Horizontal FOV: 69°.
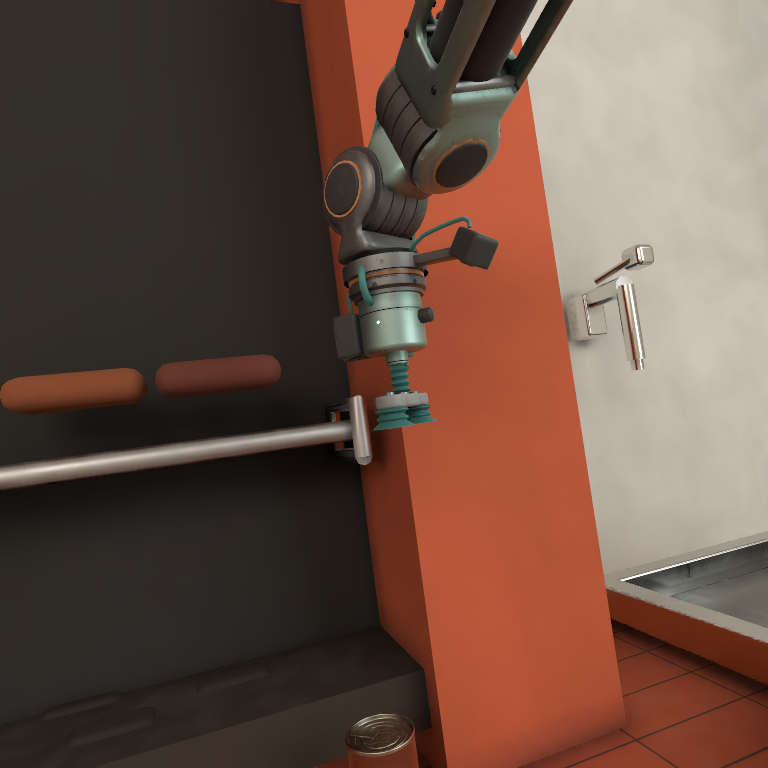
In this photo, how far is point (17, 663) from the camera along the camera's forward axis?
60.1 centimetres

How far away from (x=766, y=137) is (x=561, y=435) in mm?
2365

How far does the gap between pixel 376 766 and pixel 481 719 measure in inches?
6.16

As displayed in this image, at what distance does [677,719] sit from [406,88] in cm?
70.3

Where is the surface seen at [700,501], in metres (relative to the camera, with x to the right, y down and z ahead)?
(1.118, 0.415, 1.967)

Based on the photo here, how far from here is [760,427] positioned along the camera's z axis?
209.3 cm

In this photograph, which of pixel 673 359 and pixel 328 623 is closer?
pixel 328 623

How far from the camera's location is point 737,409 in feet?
6.776

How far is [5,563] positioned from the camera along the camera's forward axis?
60.7 centimetres

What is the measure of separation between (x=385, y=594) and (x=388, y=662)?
0.090 meters

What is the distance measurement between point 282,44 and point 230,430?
0.534 m

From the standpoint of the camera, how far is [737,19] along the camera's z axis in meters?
2.277

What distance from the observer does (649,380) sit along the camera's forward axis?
1.948 metres

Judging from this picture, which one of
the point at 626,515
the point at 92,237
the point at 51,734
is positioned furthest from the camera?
the point at 626,515

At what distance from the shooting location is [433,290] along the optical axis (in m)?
0.604

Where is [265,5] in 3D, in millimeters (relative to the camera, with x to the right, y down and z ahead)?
(-163, -521, 766)

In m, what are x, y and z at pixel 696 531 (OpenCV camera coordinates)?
(1.094, 0.516, 1.948)

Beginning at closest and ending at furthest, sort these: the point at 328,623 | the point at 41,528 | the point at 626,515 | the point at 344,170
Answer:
the point at 344,170, the point at 41,528, the point at 328,623, the point at 626,515

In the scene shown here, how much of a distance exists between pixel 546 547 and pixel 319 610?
297 millimetres

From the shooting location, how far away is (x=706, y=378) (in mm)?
2032

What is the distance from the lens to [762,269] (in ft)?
7.151

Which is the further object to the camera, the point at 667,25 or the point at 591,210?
the point at 667,25
